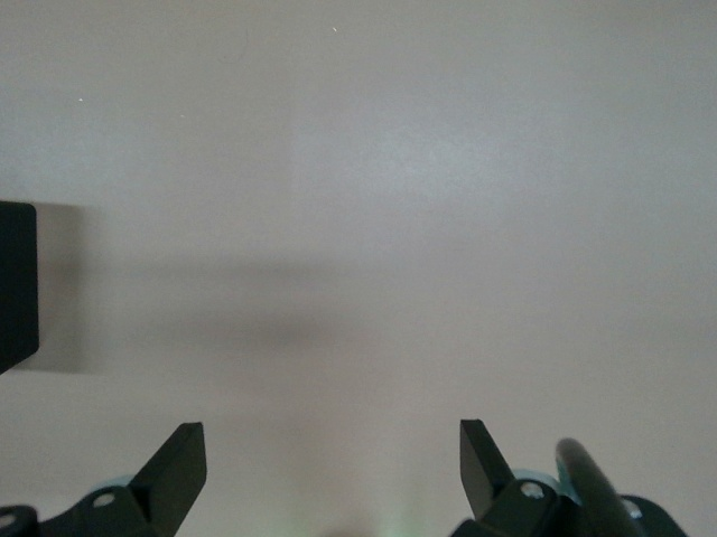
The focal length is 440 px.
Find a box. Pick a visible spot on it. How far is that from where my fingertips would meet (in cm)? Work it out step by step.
Where the fingertips would meet: at (332, 427), depth: about 16.4 cm
Box: at (16, 285), depth: about 57.7 cm
Ahead = object depth - fingertip depth = 57.7 - 16.4 = 41.3 cm
Right of the fingertips: about -45.3 cm
Down from the fingertips: about -3.9 cm
Distance = sqrt(ahead^2 + right^2 + down^2) = sqrt(41.3^2 + (-45.3)^2 + (-3.9)^2) = 61.4 cm
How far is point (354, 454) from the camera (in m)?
0.677
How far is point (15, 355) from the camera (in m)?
0.590
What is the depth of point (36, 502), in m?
0.681
